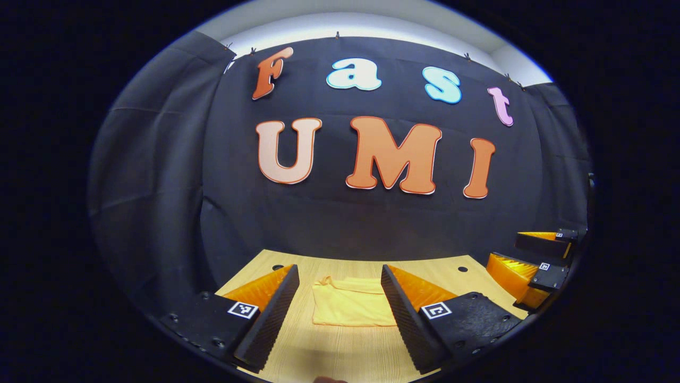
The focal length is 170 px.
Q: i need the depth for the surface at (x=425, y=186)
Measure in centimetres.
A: Approx. 54.7 centimetres.
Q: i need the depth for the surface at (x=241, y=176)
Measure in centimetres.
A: Approx. 58.0 centimetres.
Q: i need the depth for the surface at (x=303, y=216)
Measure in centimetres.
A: Approx. 62.0 centimetres.
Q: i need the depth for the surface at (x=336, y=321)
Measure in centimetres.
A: Approx. 29.8 centimetres.
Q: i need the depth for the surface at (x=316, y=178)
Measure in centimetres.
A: Approx. 58.4 centimetres.
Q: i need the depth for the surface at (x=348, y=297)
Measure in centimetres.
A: Approx. 40.2 centimetres.
